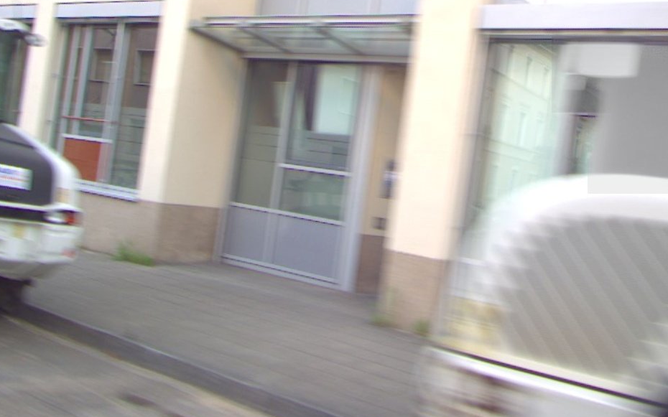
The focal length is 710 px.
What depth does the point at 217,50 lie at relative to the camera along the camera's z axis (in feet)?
33.4

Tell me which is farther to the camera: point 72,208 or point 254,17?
point 254,17

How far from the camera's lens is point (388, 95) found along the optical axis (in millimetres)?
9233

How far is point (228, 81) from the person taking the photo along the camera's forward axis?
34.1ft

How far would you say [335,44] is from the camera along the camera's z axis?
9.09m

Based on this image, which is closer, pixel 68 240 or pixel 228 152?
pixel 68 240

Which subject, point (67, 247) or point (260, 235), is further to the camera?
point (260, 235)

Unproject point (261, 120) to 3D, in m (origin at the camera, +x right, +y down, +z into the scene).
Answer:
(-1.09, -1.32, 11.13)

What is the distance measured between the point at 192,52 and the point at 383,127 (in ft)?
9.25

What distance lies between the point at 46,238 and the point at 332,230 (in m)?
4.30

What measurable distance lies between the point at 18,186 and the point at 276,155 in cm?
593

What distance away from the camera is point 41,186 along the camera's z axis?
5.77 meters

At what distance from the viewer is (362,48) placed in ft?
29.9

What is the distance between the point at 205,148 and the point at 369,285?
303cm

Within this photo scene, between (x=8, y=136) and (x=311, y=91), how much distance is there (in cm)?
654

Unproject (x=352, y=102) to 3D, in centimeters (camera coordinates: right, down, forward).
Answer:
(26, -137, 950)

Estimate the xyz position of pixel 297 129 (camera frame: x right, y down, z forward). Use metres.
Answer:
(-0.53, -1.15, 10.75)

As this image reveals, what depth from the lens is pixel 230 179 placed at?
10.6 m

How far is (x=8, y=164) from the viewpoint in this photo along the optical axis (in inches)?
217

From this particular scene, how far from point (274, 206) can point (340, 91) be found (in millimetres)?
2615

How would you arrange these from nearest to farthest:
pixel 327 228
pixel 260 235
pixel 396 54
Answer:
pixel 396 54, pixel 327 228, pixel 260 235

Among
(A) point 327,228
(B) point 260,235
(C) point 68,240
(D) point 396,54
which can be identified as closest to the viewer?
(C) point 68,240

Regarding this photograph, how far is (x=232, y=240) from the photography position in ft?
34.9
